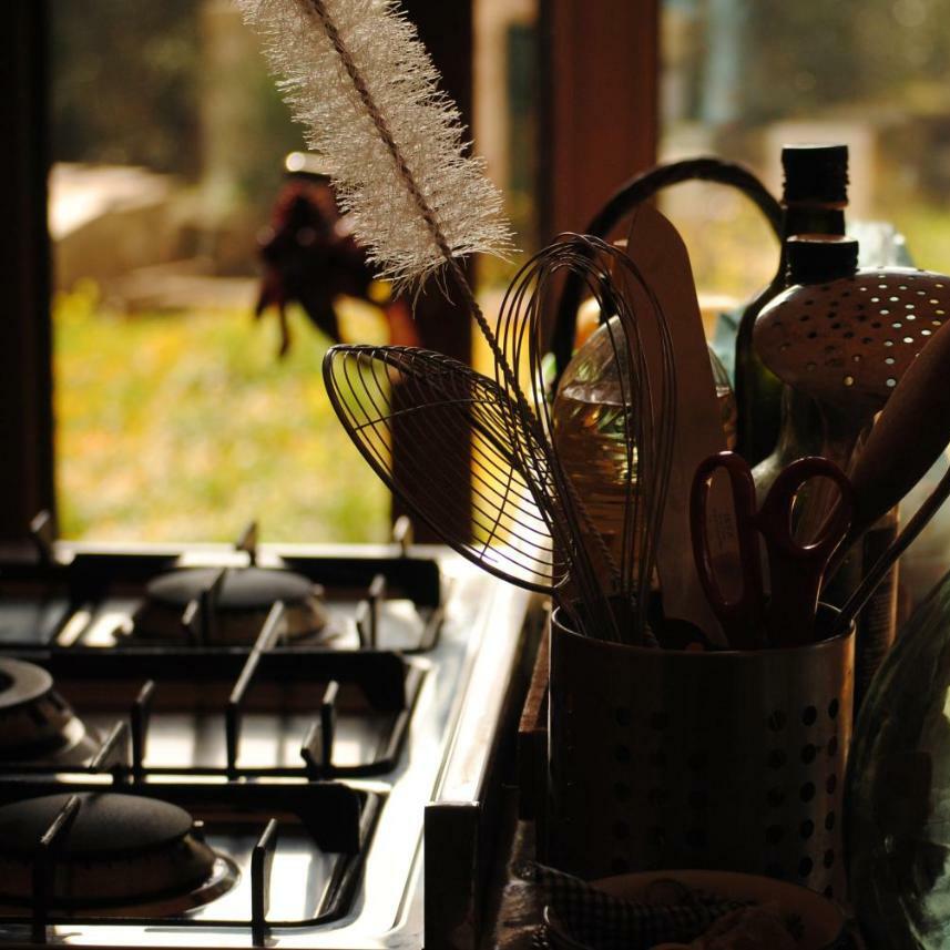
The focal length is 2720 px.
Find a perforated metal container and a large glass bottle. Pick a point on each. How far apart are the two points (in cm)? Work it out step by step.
Perforated metal container: pixel (698, 758), depth ≈ 105.2 cm
Large glass bottle: pixel (799, 222), depth ≈ 126.1 cm
Difference in the image plane ≈ 23.2 cm
Depth difference = 126.1 - 105.2 = 20.9 cm
Straight-line distance = sqrt(difference in the image plane^2 + depth difference^2) = sqrt(23.2^2 + 20.9^2) = 31.2 cm
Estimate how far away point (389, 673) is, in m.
1.421
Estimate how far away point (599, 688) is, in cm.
106.4
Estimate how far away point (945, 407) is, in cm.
105.3
